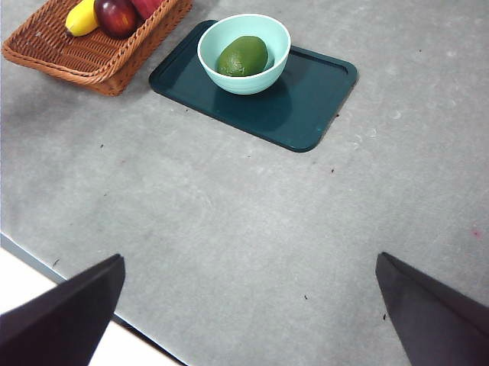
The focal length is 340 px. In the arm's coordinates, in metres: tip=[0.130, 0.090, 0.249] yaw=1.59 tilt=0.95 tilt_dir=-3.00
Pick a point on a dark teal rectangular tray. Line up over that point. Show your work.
Dark teal rectangular tray: at (306, 100)
Spot straight below the gripper: (287, 349)
Error right in the image ≈ 0.039 m
Error up in the image ≈ 0.299 m
Image right, in the arm's axes = (cos(yaw), sin(yaw)) = (cos(1.59), sin(1.59)) = (-0.019, 1.000)
Image up, in the arm's axes = (-sin(yaw), cos(yaw)) = (-1.000, -0.019)
Move = error right × image right + error up × image up = 0.039 × (-0.019, 1.000) + 0.299 × (-1.000, -0.019) = (-0.300, 0.033) m
Goal = tip + move = (0.130, 0.090) + (-0.300, 0.033) = (-0.170, 0.123) m
Distance to move = √((-0.300)² + 0.033²) = 0.302 m
Lined up before moving (within 0.02 m)? 0.302 ≥ 0.02, so no
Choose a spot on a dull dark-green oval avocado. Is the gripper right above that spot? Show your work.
Dull dark-green oval avocado: at (243, 56)
Spot straight below the gripper: (287, 349)
Error right in the image ≈ -0.038 m
Error up in the image ≈ 0.332 m
Image right, in the arm's axes = (cos(yaw), sin(yaw)) = (cos(1.59), sin(1.59)) = (-0.019, 1.000)
Image up, in the arm's axes = (-sin(yaw), cos(yaw)) = (-1.000, -0.019)
Move = error right × image right + error up × image up = -0.038 × (-0.019, 1.000) + 0.332 × (-1.000, -0.019) = (-0.331, -0.044) m
Goal = tip + move = (0.130, 0.090) + (-0.331, -0.044) = (-0.201, 0.046) m
Distance to move = √((-0.331)² + (-0.044)²) = 0.334 m
Lined up (within 0.02 m)? 0.334 ≥ 0.02, so no
